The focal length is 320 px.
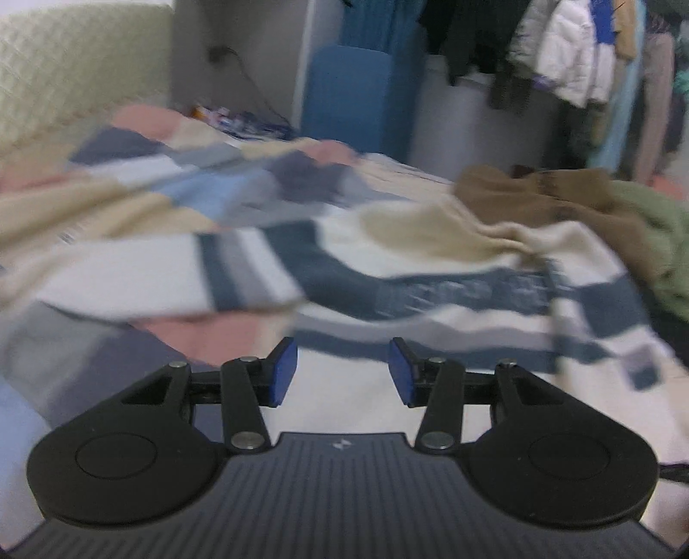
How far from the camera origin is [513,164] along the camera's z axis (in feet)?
7.25

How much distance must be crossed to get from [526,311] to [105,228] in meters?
0.63

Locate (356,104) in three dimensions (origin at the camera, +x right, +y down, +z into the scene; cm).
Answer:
(6.6, -88.7, 153.6)

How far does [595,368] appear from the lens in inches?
11.12

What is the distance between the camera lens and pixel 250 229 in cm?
50.8

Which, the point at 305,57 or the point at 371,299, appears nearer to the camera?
the point at 371,299

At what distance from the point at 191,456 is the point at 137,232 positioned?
0.53 m

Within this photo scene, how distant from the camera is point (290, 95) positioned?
5.048ft

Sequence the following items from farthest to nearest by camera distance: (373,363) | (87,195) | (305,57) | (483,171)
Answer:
(305,57) > (483,171) > (87,195) > (373,363)

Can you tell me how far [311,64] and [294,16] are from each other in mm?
306

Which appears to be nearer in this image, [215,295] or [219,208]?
[215,295]

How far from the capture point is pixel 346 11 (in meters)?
1.85

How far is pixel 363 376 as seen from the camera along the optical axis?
0.30 m

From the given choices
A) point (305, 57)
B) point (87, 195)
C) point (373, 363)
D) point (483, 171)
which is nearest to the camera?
point (373, 363)

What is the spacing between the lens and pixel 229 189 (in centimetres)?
60.1

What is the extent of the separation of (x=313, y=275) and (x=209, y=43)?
142.8 cm

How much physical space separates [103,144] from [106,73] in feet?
1.13

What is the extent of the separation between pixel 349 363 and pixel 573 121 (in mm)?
1817

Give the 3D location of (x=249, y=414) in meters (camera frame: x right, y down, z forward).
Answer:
(-0.023, 0.034, 0.070)

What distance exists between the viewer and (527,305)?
14.88 inches

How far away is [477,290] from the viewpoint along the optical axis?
0.41 metres

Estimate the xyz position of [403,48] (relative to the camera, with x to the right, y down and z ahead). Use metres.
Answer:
(0.450, -1.714, 2.009)
